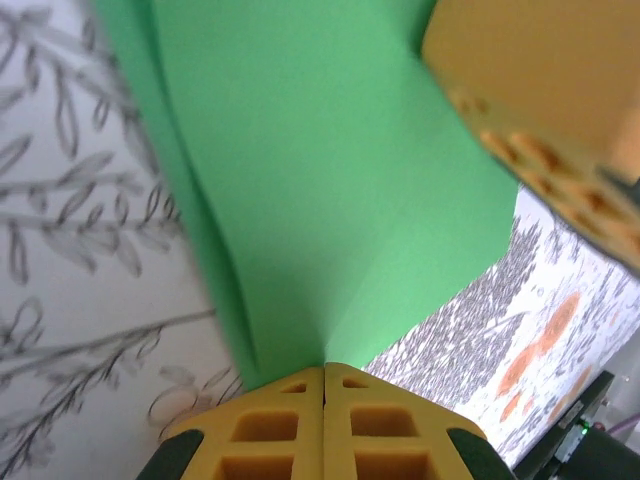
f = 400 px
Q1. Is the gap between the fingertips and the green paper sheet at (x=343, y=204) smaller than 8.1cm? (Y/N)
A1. Y

